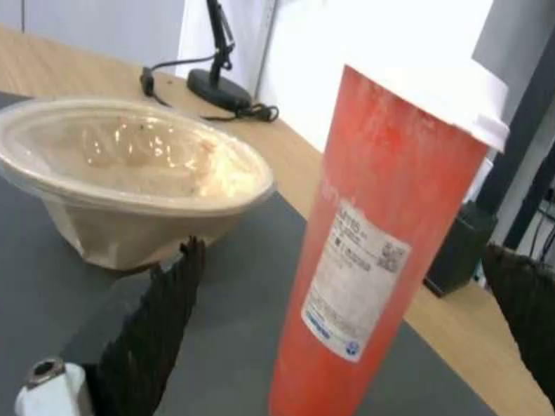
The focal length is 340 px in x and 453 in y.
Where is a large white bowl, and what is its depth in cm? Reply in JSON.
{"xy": [132, 177], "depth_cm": 32.0}
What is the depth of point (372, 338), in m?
0.188
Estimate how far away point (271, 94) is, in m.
0.932
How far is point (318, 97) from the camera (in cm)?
82.0
